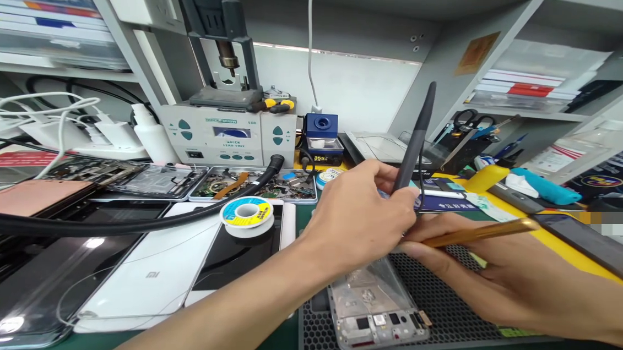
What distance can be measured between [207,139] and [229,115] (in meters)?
0.062

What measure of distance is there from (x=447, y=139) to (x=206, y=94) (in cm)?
43.7

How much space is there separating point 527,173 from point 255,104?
1.825 ft

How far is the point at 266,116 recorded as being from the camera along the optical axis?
25.7 cm

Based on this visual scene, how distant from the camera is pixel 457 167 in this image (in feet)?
1.320

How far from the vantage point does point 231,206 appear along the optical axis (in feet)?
0.642

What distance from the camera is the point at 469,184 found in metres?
0.352

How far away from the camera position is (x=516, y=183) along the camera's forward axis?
35.1 cm

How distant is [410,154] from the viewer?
16.7 cm

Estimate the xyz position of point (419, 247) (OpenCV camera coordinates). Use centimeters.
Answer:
(8.0, 7.2, 12.9)

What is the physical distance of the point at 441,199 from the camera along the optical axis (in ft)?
0.993

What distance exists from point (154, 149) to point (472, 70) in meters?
0.554

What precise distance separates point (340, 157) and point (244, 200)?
0.233 metres

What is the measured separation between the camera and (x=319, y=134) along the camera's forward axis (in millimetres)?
385

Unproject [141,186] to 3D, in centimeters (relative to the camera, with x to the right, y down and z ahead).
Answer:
(-24.3, 2.2, 25.2)

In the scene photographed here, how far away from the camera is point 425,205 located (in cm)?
28.9

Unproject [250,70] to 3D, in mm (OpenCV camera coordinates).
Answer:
(-90, -206, 267)
